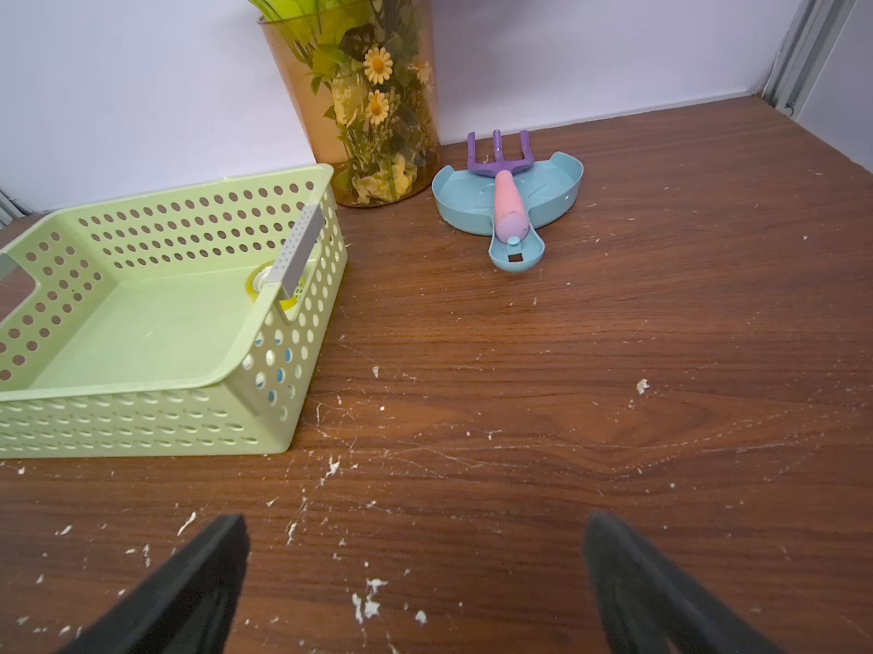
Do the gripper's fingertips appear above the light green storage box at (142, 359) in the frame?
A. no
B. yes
A
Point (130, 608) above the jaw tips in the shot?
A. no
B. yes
A
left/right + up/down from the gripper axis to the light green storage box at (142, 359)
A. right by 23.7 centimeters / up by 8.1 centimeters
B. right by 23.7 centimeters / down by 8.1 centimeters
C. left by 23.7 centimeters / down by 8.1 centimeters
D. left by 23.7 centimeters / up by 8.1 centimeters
C
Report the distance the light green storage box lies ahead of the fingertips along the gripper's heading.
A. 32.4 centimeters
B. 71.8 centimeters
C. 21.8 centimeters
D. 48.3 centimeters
C
